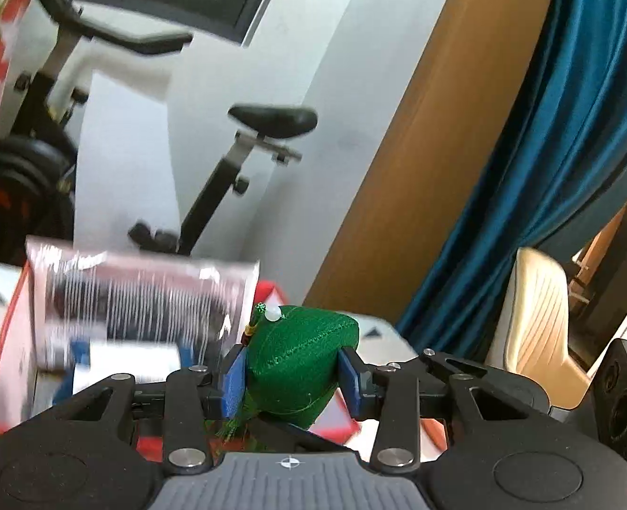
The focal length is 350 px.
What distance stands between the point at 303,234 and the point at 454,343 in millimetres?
523

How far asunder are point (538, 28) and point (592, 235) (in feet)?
1.965

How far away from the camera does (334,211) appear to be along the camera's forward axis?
0.918 meters

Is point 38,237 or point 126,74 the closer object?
point 38,237

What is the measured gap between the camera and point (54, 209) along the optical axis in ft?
2.442

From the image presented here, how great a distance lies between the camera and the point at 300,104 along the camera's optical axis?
1.213 metres

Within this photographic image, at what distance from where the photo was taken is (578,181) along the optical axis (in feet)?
2.002

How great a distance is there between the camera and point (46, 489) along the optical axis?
0.037m

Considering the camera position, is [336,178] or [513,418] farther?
[336,178]

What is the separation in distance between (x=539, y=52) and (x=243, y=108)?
902 mm

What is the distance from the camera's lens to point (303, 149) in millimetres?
1140

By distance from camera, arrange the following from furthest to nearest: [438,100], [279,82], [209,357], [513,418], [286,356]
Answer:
[279,82]
[438,100]
[209,357]
[286,356]
[513,418]

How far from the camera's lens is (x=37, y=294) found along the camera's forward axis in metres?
0.268

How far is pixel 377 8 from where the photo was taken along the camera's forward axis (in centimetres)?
90.8

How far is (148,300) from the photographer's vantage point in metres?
0.339

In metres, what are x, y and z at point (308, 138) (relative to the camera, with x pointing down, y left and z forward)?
(-0.383, 0.015, 1.123)

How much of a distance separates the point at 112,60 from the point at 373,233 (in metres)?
0.953

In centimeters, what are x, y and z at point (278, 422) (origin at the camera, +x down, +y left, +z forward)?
(7.0, 1.4, 13.6)

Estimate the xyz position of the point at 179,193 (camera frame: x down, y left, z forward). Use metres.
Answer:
(-0.218, 0.461, 1.148)

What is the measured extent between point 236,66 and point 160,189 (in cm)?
49.8

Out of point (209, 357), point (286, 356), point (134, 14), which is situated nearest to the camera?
point (286, 356)

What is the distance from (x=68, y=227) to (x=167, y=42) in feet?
1.813

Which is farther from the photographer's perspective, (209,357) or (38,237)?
(38,237)
